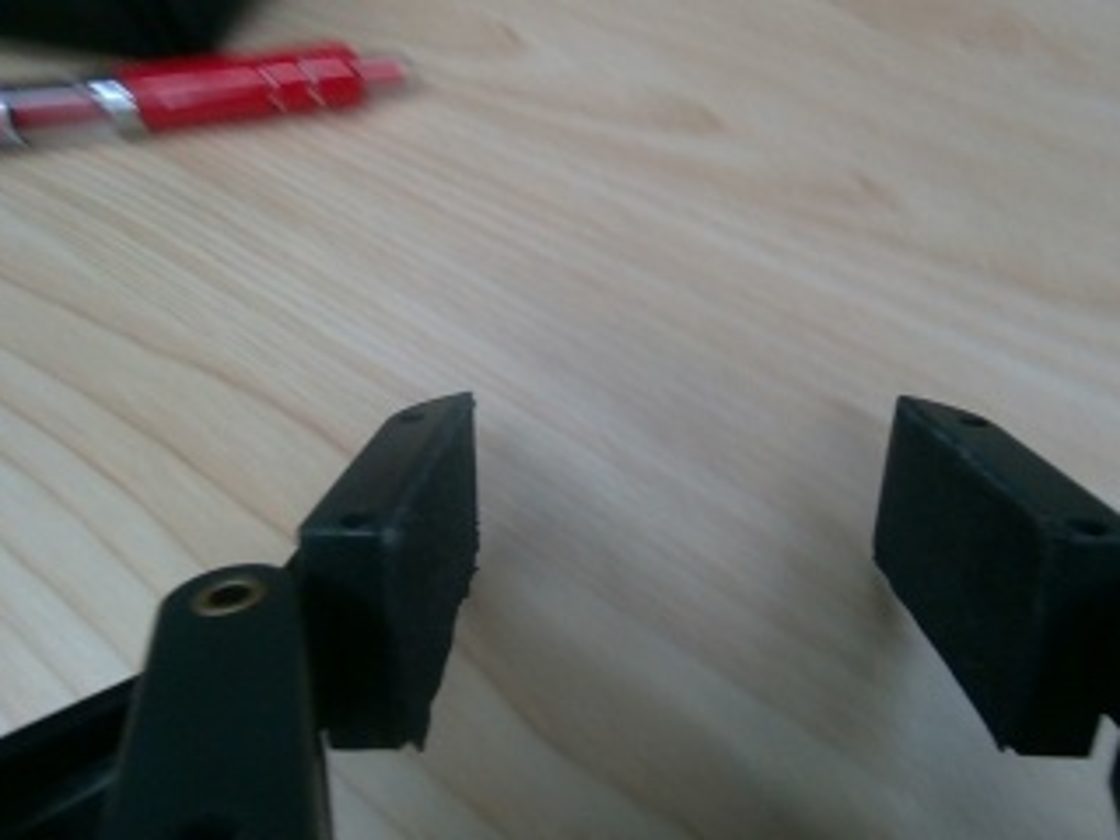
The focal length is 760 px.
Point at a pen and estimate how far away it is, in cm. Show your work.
Position in the image: (155, 96)
Edges: (129, 64), (137, 134)
Size in the image = sqrt((137 - 129)^2 + (134 - 64)^2) = 70 px
Real size: about 1.4 cm
Depth = focal length * real size / size in the image = 760 * 1.4 / 70 = 15.2 cm
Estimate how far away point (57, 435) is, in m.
0.120
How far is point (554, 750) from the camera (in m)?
0.097
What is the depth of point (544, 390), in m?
0.124
